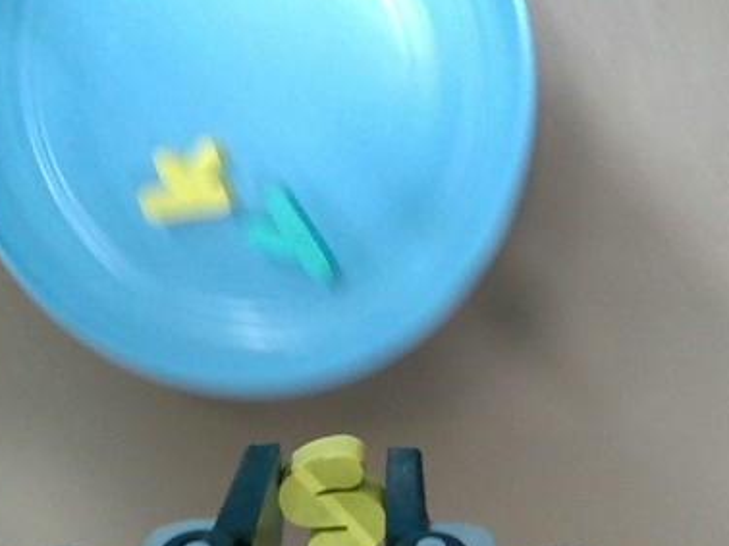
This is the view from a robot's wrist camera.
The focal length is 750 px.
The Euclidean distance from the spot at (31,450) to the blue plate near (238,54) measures 18.7cm.
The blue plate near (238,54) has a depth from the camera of 24.1cm.
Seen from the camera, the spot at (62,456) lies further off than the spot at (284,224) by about 6.1cm.
